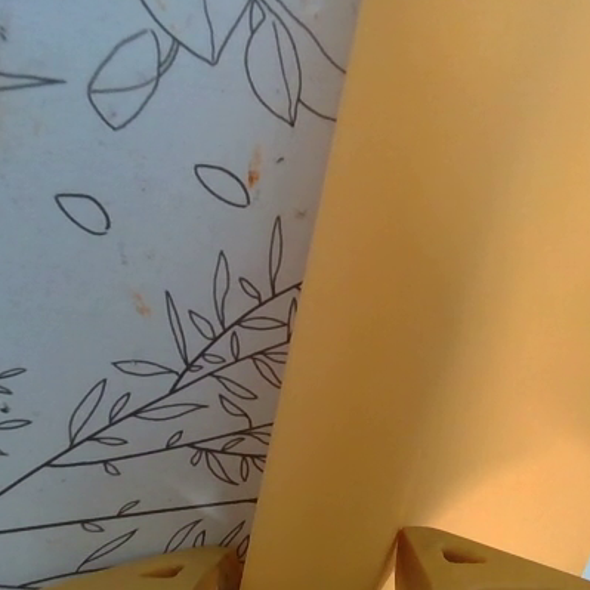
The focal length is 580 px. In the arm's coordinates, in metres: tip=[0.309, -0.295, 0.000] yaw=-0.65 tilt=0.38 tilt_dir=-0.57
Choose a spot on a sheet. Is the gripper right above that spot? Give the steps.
Sheet: at (524, 253)
Going straight down, the gripper lands at: (307, 558)
Offset right in the image ≈ 0.034 m
Offset up in the image ≈ 0.046 m
Image right, in the arm's axes = (cos(yaw), sin(yaw)) = (cos(-0.65), sin(-0.65)) = (0.796, -0.605)
Image up, in the arm's axes = (-sin(yaw), cos(yaw)) = (0.605, 0.796)
Move = offset right × image right + offset up × image up = 0.034 × (0.796, -0.605) + 0.046 × (0.605, 0.796) = (0.055, 0.016) m
Target = tip + move = (0.309, -0.295) + (0.055, 0.016) = (0.364, -0.279) m
Length of the move = √(0.055² + 0.016²) = 0.057 m
Lined up (within 0.02 m)? 0.057 ≥ 0.02, so no
